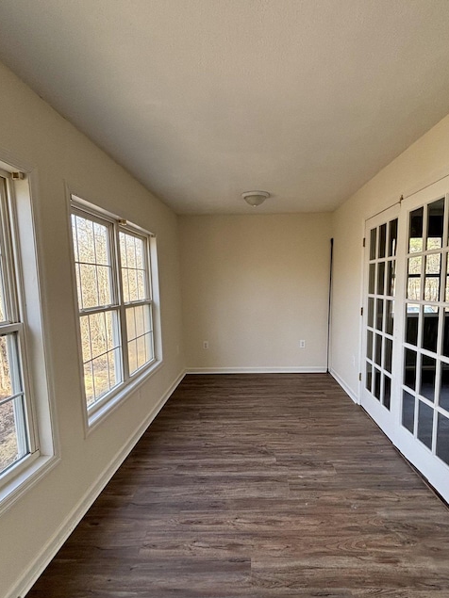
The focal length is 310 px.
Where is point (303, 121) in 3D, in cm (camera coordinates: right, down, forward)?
(50, -110, 206)

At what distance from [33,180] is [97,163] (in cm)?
80

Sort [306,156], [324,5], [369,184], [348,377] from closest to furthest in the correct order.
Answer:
[324,5] → [306,156] → [369,184] → [348,377]

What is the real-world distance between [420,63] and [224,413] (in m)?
3.18

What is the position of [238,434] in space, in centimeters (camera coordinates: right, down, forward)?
(14, 132, 291)

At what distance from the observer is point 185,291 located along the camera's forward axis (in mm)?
5051

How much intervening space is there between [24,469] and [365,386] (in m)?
3.11

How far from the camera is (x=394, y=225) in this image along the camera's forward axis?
271 centimetres

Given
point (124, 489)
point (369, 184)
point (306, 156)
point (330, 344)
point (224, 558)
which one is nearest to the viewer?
point (224, 558)

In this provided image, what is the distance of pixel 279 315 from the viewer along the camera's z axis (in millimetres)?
4937

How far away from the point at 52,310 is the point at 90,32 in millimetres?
1284

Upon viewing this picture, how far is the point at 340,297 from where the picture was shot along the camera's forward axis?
4.28 meters

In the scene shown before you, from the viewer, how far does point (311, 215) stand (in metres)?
4.83

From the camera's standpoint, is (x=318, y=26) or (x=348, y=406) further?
(x=348, y=406)

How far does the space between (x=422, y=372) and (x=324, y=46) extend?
204cm

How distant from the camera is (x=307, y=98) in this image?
181 cm

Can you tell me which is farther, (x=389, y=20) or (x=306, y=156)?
(x=306, y=156)

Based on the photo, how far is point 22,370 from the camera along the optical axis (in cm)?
166

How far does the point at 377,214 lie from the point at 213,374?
327cm

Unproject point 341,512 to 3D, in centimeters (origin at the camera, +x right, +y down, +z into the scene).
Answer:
(74, 136, 182)

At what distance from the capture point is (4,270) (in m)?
1.64

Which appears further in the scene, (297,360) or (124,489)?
(297,360)

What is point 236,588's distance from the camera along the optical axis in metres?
1.37
